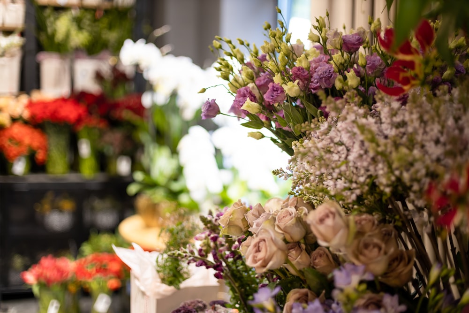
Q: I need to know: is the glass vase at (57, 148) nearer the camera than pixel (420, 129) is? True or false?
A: false
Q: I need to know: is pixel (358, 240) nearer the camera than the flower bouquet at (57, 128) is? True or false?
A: true
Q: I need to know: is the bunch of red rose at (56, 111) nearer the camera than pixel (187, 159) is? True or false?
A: false
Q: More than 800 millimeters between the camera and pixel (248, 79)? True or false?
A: true
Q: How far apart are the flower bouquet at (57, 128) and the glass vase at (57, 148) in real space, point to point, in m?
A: 0.110 meters
